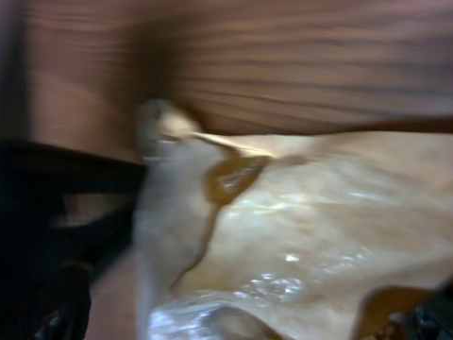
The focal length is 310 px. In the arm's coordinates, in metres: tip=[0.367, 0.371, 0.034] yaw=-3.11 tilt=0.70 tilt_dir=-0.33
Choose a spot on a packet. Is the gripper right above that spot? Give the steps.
Packet: pixel (330, 217)
Spot straight below the gripper: (298, 248)
Offset right in the image ≈ 0.010 m
Offset up in the image ≈ 0.014 m
Image right, in the arm's axes = (cos(yaw), sin(yaw)) = (cos(-3.11), sin(-3.11)) = (-1.000, -0.032)
Image up, in the arm's axes = (-sin(yaw), cos(yaw)) = (0.032, -1.000)
Move = offset right · image right + offset up · image up = 0.010 · (-1.000, -0.032) + 0.014 · (0.032, -1.000) = (-0.010, -0.014) m
New position = tip + move = (0.367, 0.371) + (-0.010, -0.014) = (0.357, 0.357) m
Length of the move = √((-0.010)² + (-0.014)²) = 0.017 m
Lined up (within 0.02 m)? 0.017 < 0.02, so yes
